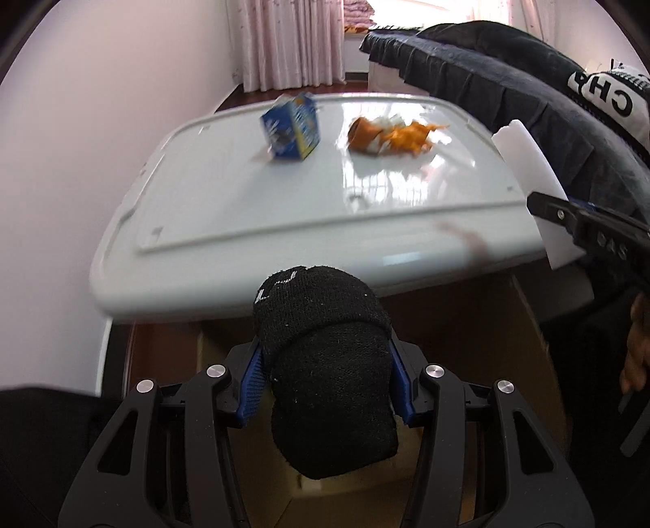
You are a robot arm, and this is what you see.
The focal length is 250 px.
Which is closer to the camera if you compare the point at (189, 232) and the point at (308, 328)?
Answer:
point at (308, 328)
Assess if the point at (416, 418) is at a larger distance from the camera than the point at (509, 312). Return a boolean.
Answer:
False
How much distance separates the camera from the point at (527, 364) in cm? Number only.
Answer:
19.7
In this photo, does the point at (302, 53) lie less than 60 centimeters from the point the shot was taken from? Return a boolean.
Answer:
False
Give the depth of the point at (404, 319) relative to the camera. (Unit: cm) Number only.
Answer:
29.9
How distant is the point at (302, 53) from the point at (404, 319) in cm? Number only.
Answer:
201.8
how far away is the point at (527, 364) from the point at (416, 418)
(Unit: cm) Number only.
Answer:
25.0
